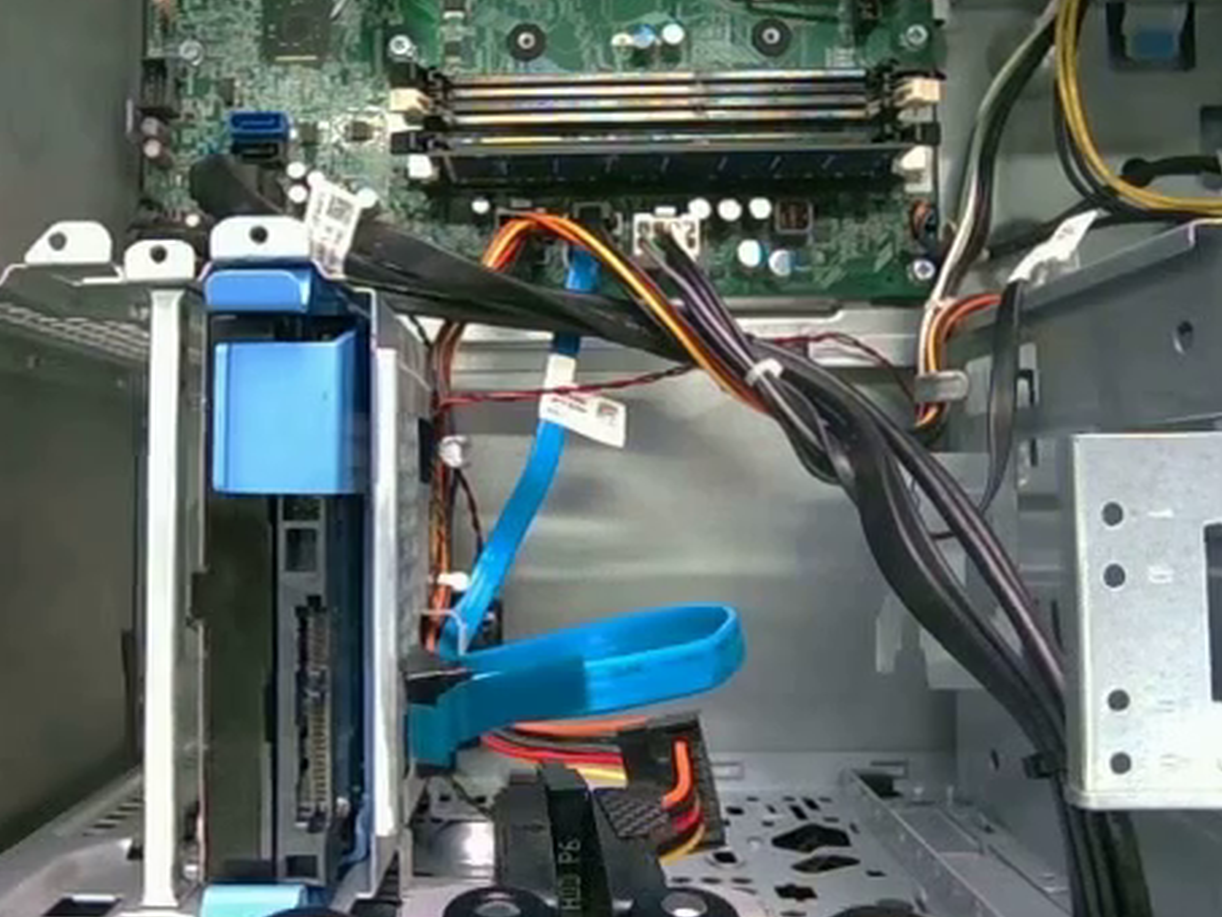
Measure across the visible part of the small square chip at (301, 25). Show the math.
Actual size ≈ 2.1 cm
Opposite edges: (263, 25), (330, 25)
Size in the image = 330 - 263 = 67 px
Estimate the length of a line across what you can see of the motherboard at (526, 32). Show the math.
Actual size ≈ 24.5 cm
Opposite edges: (149, 32), (940, 32)
Size in the image = 940 - 149 = 791 px
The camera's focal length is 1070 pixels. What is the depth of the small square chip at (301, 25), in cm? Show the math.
Distance from the camera = focal length * actual size / size in the image = 1070 * 2.1 / 67 = 33.5 cm
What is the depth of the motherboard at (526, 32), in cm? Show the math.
Distance from the camera = focal length * actual size / size in the image = 1070 * 24.5 / 791 = 33.1 cm
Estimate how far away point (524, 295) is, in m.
0.266
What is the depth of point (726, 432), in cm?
34.1
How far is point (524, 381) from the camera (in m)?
0.337
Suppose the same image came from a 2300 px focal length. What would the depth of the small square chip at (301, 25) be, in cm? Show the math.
Distance from the camera = focal length * actual size / size in the image = 2300 * 2.1 / 67 = 72.1 cm
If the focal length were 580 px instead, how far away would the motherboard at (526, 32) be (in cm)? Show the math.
Distance from the camera = focal length * actual size / size in the image = 580 * 24.5 / 791 = 18.0 cm
